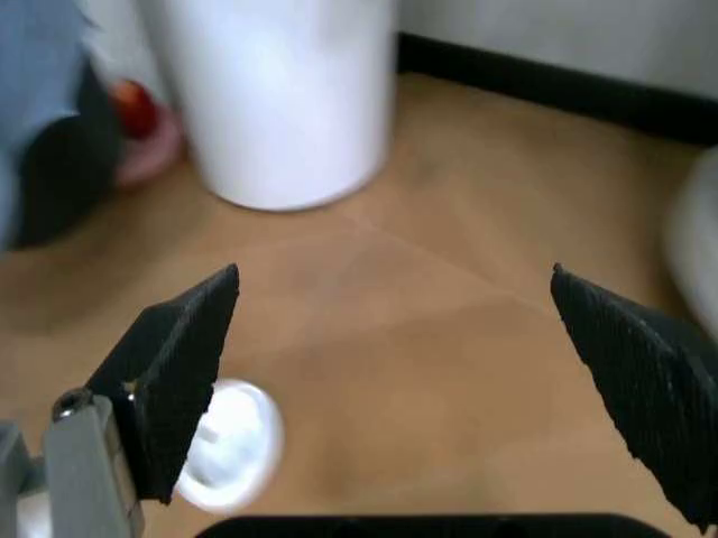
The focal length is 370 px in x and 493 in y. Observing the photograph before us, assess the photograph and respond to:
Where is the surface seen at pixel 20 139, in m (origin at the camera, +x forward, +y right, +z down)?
(0.299, -0.279, -0.082)

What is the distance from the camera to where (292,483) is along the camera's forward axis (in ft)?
1.075

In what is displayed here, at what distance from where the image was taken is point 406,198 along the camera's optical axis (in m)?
0.564

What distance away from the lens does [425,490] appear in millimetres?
318

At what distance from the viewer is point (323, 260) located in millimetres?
493

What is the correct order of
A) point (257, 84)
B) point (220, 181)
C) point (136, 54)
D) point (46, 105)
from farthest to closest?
point (136, 54), point (220, 181), point (257, 84), point (46, 105)

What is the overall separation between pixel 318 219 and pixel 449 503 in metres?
0.343

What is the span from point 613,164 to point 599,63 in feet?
0.573

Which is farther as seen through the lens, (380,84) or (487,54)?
(487,54)

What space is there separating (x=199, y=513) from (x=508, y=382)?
31.1cm

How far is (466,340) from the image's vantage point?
1.334 ft

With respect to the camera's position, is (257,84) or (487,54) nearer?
(257,84)

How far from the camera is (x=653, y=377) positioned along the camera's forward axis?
78 millimetres

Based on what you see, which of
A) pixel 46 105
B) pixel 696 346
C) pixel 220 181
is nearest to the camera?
pixel 696 346

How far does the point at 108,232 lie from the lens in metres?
0.557

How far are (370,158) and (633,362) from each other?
0.520 metres

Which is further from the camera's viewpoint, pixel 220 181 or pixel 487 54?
pixel 487 54

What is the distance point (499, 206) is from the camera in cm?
53.9

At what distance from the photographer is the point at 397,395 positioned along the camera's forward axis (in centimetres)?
37.2

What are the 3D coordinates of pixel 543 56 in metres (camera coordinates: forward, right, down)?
(0.710, 0.375, -0.318)

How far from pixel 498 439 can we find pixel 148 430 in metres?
0.336

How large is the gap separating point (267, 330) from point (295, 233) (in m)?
0.138

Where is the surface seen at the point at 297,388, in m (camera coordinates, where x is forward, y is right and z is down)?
(0.383, -0.060, 0.094)
